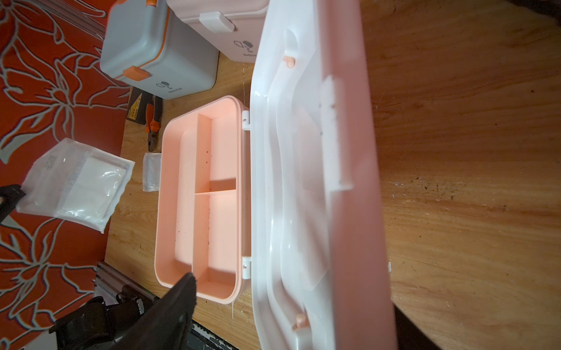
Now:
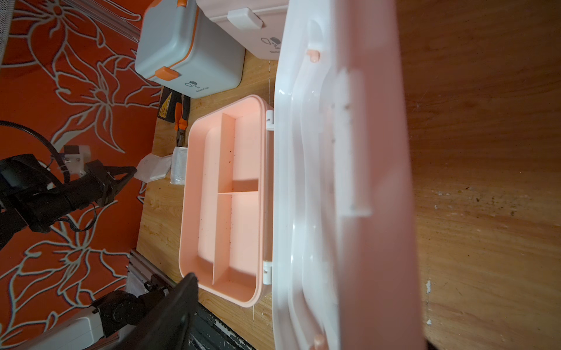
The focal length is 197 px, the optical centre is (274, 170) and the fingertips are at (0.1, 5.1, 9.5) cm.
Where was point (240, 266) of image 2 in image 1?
[219, 265]
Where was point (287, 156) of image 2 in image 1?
[261, 154]
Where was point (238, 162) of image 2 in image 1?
[215, 162]
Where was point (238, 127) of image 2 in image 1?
[214, 127]
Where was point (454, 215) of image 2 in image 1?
[408, 202]
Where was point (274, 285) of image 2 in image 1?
[253, 279]
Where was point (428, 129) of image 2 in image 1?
[385, 127]
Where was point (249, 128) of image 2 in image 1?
[226, 129]
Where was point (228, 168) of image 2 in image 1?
[205, 169]
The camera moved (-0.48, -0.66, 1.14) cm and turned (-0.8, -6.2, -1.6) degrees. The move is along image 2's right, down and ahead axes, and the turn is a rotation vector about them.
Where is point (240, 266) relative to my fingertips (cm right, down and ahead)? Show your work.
Same point in image 1: (219, 265)
Lens distortion: small
With the camera's turn undone = (219, 265) rotated by (0.8, 6.2, 1.6) degrees = (239, 258)
Disparity in y = 258 − 266 = -8 px, too small to triangulate
Estimated depth ≈ 24.7 cm
Right of the camera ≈ -4.3 cm
Down from the camera ≈ 11.2 cm
Offset = (right, down, depth) − fingertips = (-4.3, 11.2, 24.7) − (0.1, 5.1, 9.5) = (-4.4, 6.1, 15.2) cm
Between the fingers? no
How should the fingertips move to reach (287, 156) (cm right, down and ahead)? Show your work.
Same point in image 1: (261, 154)
Lens distortion: small
With the camera's turn undone = (261, 154) rotated by (0.8, 6.2, 1.6) degrees = (283, 151)
Disparity in y = 151 − 156 = -5 px, too small to triangulate
Estimated depth ≈ 21.4 cm
Right of the camera = (x − centre x) × depth ÷ focal length = (287 − 274) × 21.4 ÷ 197 = 1.4 cm
Down from the camera = (y − centre y) × depth ÷ focal length = (156 − 170) × 21.4 ÷ 197 = -1.5 cm
Offset = (right, down, depth) − fingertips = (1.4, -1.5, 21.4) − (0.1, 5.1, 9.5) = (1.3, -6.6, 11.9) cm
Between the fingers? no
